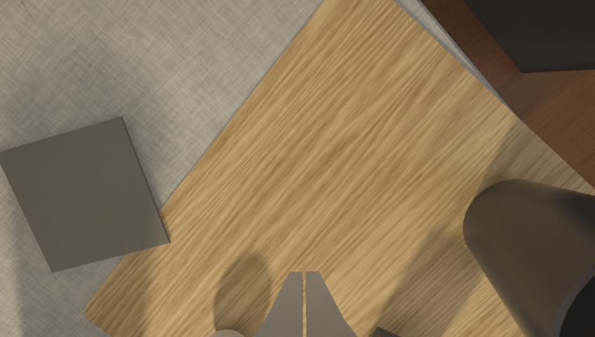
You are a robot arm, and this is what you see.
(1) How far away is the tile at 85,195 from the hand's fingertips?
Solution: 147 mm
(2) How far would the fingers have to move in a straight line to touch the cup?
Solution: 90 mm
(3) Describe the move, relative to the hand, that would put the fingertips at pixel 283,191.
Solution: left: 12 mm, up: 19 mm and forward: 68 mm
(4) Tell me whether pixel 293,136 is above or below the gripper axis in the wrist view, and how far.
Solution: up: 51 mm
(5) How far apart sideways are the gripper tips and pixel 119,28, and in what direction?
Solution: left: 100 mm
